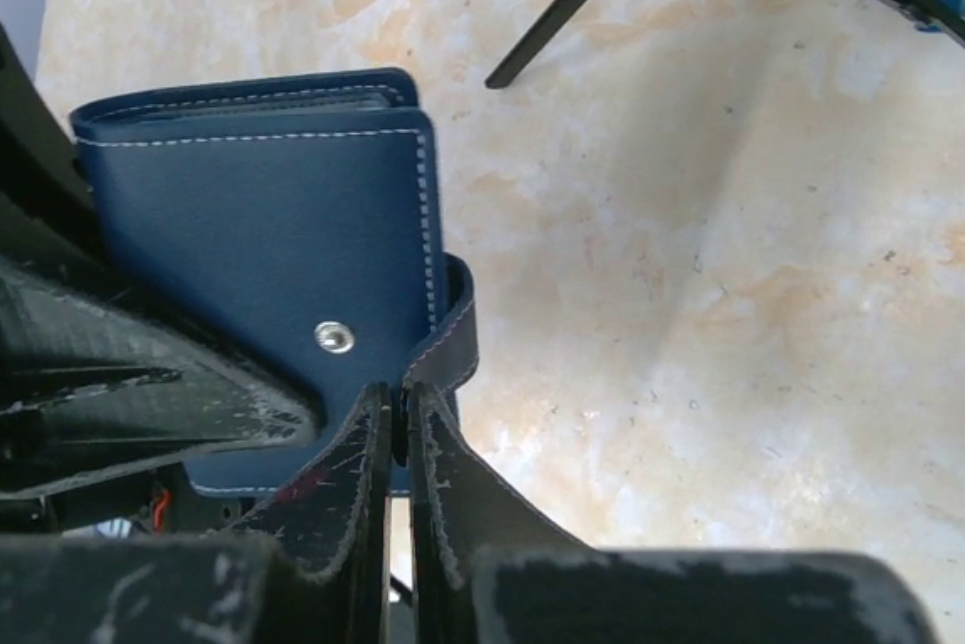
sideways offset of the wallet at (263, 179) from fingertips: left by 3cm
the wallet at (263, 179) forward separation from fingertips along the approach axis: 3cm
